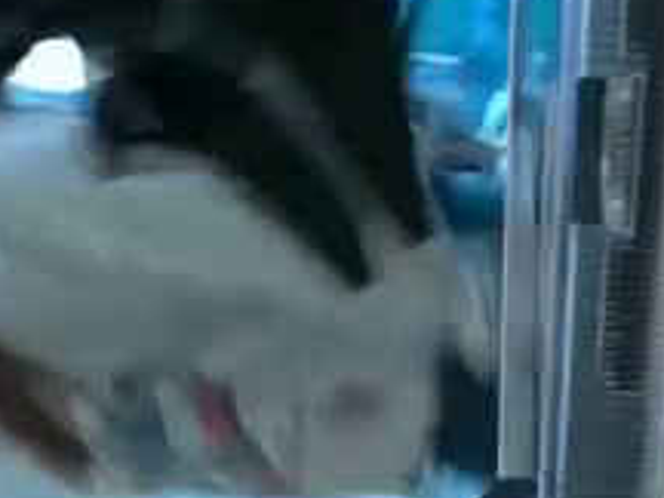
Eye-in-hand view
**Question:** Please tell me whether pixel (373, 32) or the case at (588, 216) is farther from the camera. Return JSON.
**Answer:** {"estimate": "pixel (373, 32)"}

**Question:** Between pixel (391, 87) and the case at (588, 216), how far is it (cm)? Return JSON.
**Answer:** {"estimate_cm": 17.9}

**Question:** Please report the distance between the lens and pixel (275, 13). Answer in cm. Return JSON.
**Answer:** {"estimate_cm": 23.1}

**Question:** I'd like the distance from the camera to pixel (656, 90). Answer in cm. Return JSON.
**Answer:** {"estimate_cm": 6.4}

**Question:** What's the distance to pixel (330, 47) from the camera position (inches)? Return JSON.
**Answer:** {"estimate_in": 9.3}

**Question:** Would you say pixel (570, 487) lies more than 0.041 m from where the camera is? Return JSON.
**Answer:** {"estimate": true}

